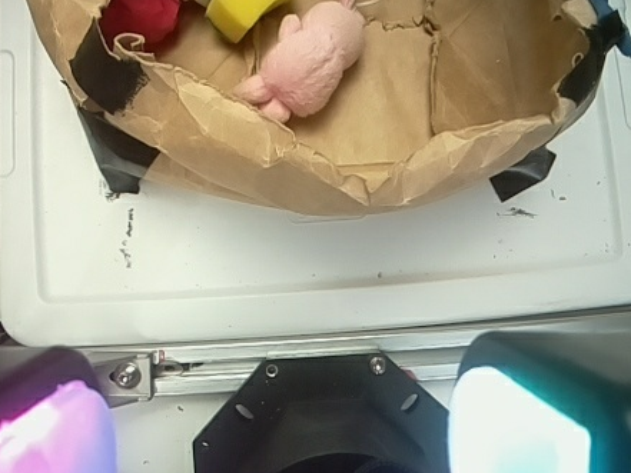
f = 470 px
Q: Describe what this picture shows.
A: A robot gripper with two glowing fingertips is over a white plastic surface, facing an open brown paper bag that holds a pink toy and red and yellow items.
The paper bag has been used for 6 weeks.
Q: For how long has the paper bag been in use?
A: 6 weeks
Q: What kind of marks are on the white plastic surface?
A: Small black scuffs or smudges
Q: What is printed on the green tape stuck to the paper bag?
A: The tape is black, not green.
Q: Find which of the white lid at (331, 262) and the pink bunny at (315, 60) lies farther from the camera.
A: The white lid is the farther one.
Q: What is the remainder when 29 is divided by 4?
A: The remainder is 1.
